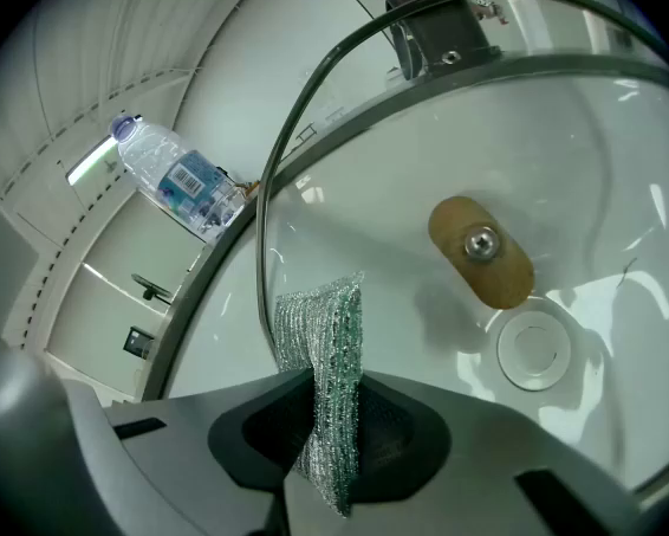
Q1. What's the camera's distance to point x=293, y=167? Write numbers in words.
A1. One hundred thirty-eight millimetres

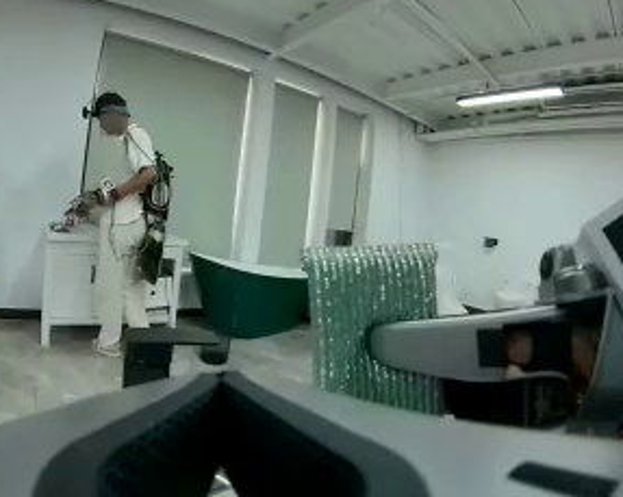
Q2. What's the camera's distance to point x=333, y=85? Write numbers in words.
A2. Three thousand seven hundred fifty millimetres

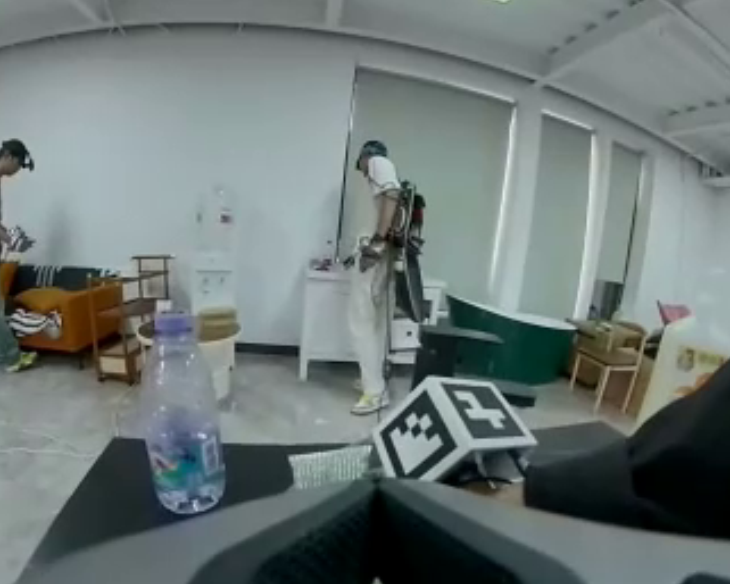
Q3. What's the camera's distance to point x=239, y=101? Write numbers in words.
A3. Two thousand four hundred two millimetres

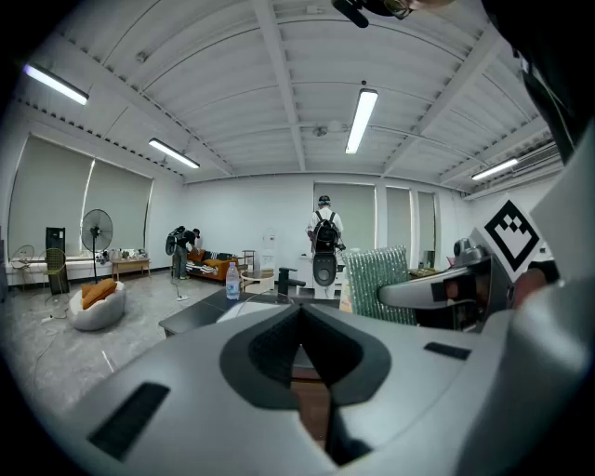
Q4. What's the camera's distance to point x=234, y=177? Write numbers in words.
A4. Three thousand two hundred sixty-four millimetres

